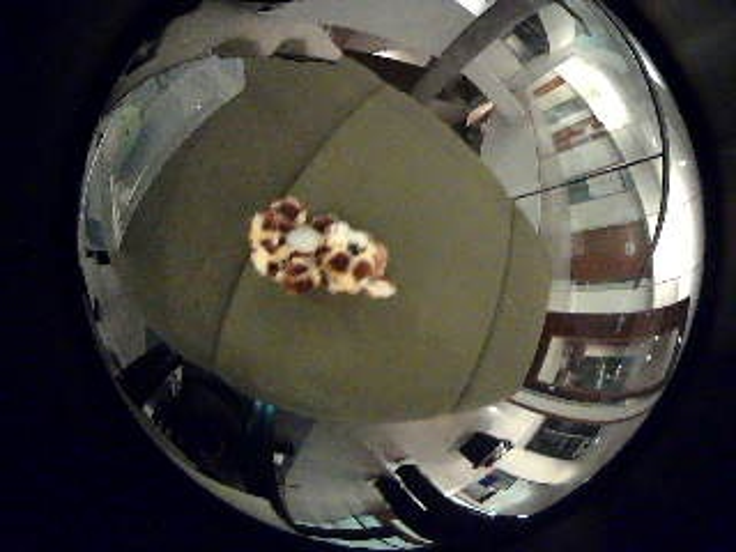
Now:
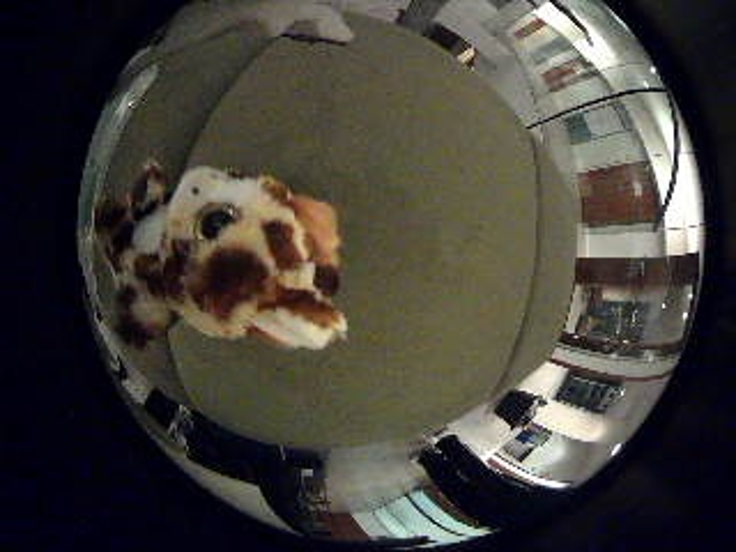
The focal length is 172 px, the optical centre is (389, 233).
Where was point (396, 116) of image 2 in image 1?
[417, 199]
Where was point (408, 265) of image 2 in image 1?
[409, 284]
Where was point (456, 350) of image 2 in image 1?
[429, 347]
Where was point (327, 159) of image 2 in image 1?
[379, 222]
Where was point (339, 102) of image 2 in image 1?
[388, 187]
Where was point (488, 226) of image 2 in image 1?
[460, 271]
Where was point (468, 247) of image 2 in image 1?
[444, 281]
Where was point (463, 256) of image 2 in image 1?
[440, 286]
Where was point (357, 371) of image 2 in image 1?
[370, 341]
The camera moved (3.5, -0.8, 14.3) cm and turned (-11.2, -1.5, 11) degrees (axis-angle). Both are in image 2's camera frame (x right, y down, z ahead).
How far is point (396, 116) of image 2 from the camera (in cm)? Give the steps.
In image 1: (417, 199)
Lens distortion: too large to triangulate
Depth by eye ≈ 16.9 cm
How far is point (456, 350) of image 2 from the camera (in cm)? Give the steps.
In image 1: (429, 347)
Lens distortion: too large to triangulate
Depth by eye ≈ 18.9 cm
